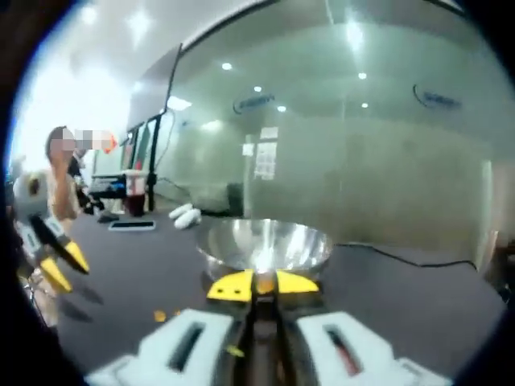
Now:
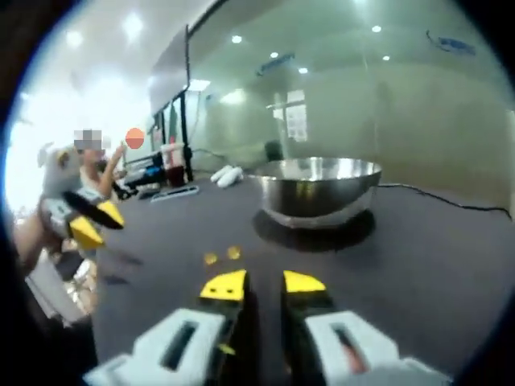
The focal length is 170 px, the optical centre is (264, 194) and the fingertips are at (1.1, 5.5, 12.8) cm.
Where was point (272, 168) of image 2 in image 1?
[225, 229]
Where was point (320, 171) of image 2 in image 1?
[272, 240]
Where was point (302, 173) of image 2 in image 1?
[253, 240]
